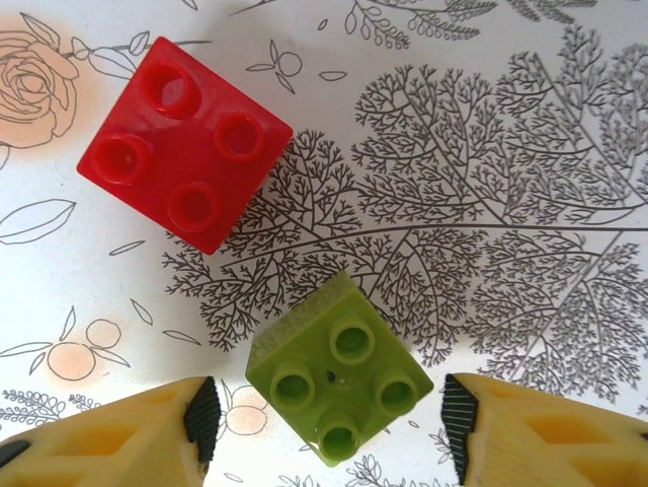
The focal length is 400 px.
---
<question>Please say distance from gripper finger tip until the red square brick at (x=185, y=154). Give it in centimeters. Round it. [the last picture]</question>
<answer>6</answer>
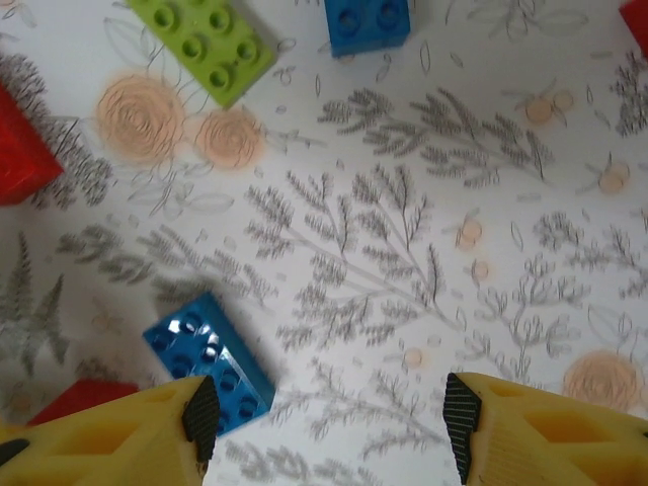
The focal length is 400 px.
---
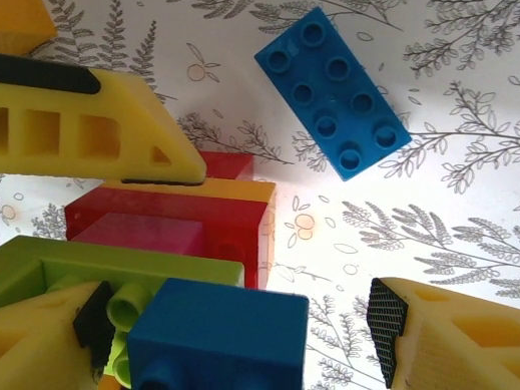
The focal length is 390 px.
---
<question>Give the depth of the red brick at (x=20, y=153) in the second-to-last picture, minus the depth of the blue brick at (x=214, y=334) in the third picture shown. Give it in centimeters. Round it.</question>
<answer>10</answer>
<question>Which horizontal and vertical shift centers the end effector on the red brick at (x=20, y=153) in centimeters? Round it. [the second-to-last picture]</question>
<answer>left by 13, up by 4</answer>
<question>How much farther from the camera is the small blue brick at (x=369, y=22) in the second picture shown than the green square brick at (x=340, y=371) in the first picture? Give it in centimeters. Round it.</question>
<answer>6</answer>
